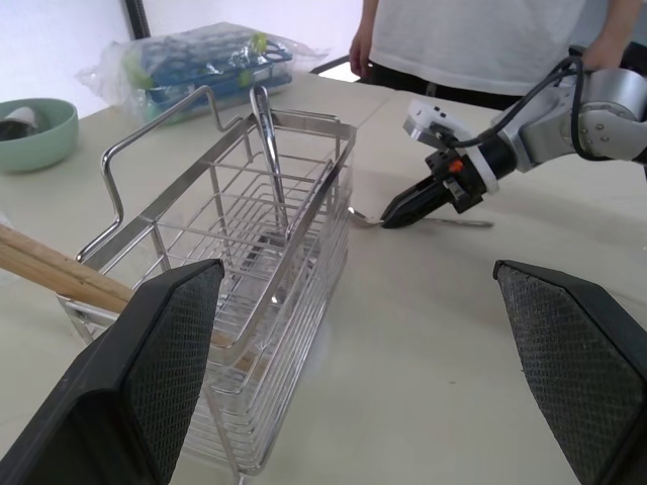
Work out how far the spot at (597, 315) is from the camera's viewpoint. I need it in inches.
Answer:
2.6 inches
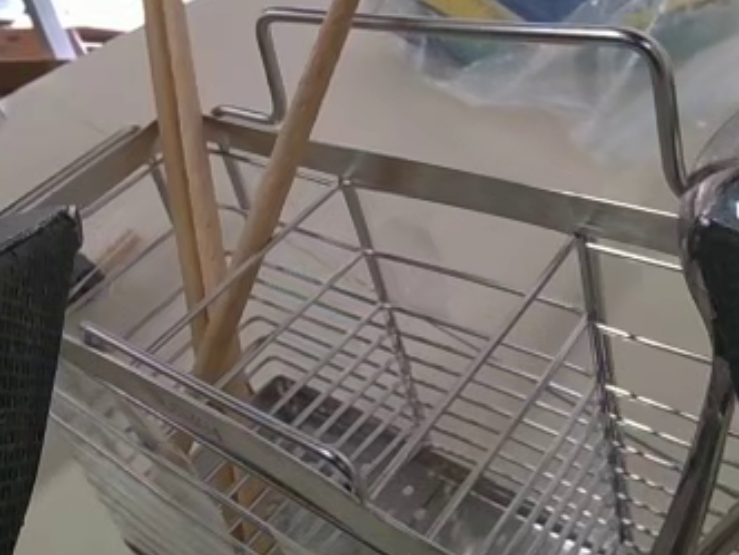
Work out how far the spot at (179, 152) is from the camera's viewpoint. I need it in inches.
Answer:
9.9 inches
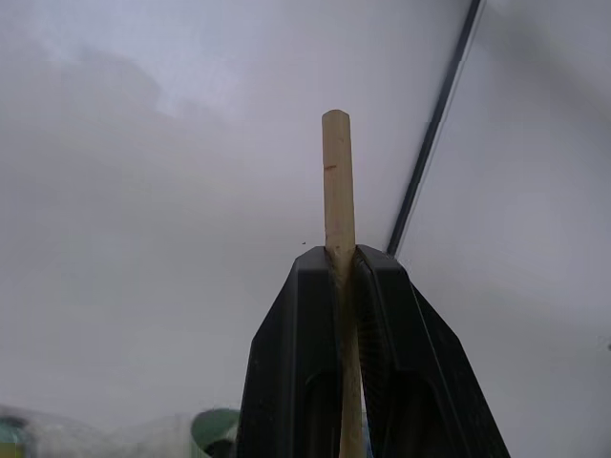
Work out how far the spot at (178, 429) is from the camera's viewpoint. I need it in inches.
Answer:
20.3 inches
